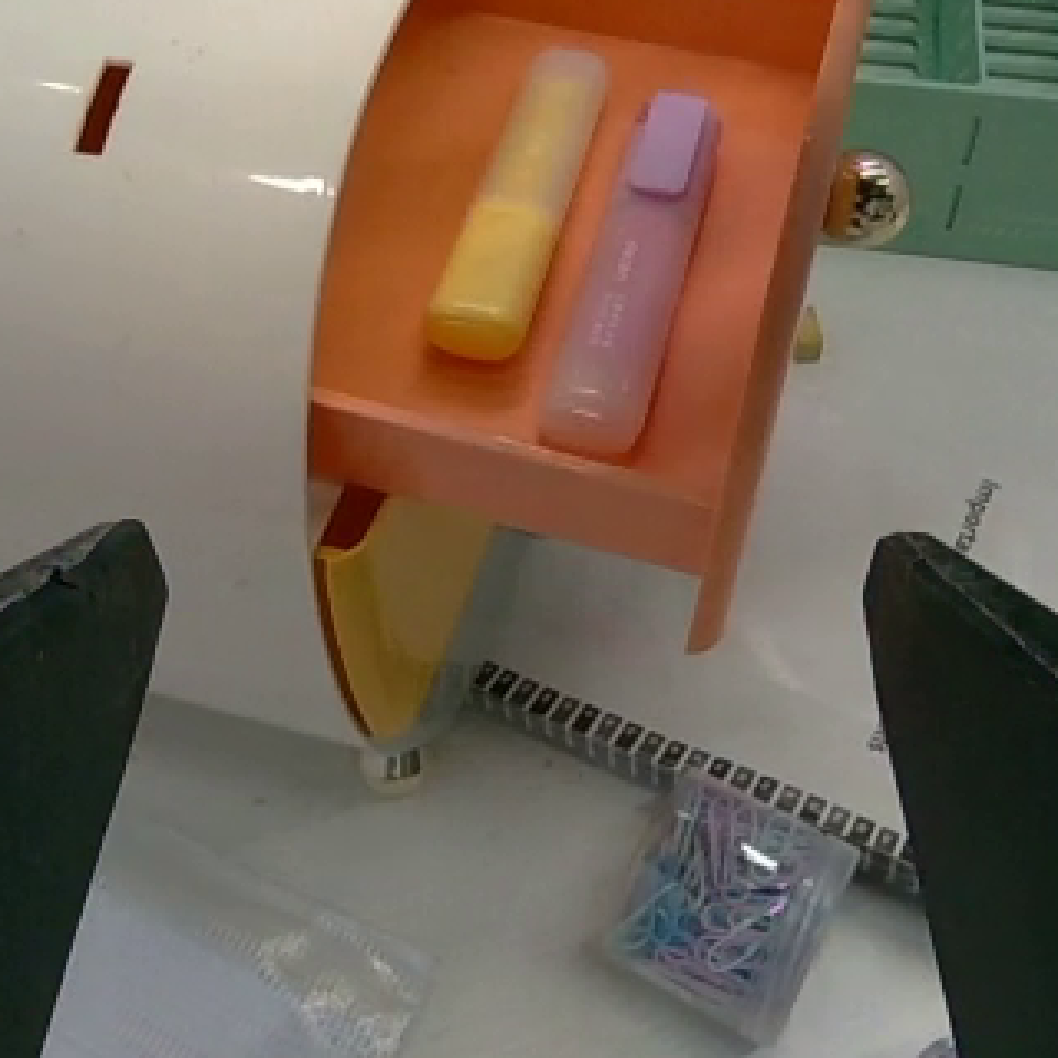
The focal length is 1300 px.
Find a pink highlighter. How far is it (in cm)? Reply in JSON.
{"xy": [603, 375], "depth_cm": 28.3}
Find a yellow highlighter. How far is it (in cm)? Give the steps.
Position in the image: (481, 315)
Edge pixels: (481, 190), (563, 218)
Span in the image = √((563 − 481)² + (218 − 190)²) = 87 px
True span ≈ 2.1 cm
Distance from the camera = focal length × true span / span in the image = 1300 × 2.1 / 87 = 31.4 cm
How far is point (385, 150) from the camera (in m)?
0.347
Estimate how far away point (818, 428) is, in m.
0.517
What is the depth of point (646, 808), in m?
0.414
